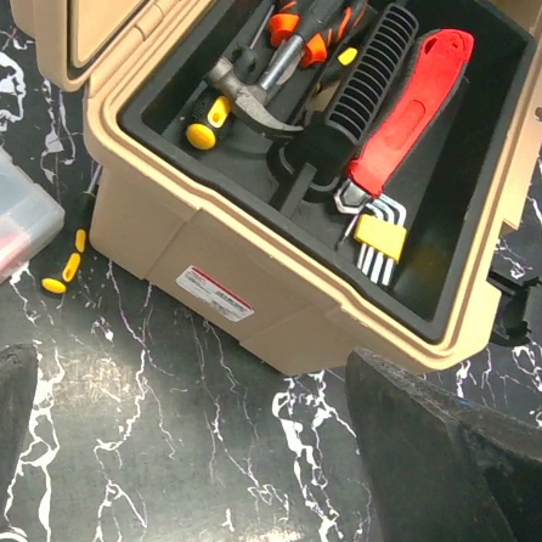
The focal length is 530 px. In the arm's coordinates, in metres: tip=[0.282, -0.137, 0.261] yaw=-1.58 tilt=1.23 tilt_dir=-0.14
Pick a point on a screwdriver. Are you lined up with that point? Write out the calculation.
Screwdriver: at (208, 128)
Where the gripper would land, going straight down: (77, 429)
Gap right in the image ≈ 0.043 m
Gap up in the image ≈ 0.156 m
Image right, in the arm's axes = (cos(yaw), sin(yaw)) = (cos(-1.58), sin(-1.58)) = (-0.009, -1.000)
Image up, in the arm's axes = (-sin(yaw), cos(yaw)) = (1.000, -0.009)
Move = gap right × image right + gap up × image up = 0.043 × (-0.009, -1.000) + 0.156 × (1.000, -0.009) = (0.156, -0.044) m
New position = tip + move = (0.282, -0.137) + (0.156, -0.044) = (0.438, -0.181) m
Length of the move = √(0.156² + (-0.044)²) = 0.162 m
Lined up (within 0.02 m)? 0.162 ≥ 0.02, so no
